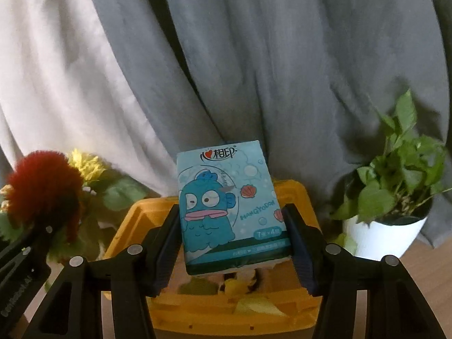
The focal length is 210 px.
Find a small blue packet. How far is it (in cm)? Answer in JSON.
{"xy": [232, 224], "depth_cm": 9.4}
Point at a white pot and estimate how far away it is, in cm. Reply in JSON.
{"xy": [377, 240], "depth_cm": 20.0}
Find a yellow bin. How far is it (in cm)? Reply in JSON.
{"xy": [192, 314], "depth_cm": 23.2}
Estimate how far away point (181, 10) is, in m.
0.230
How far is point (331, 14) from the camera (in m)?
0.251
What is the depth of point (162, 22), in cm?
25.2
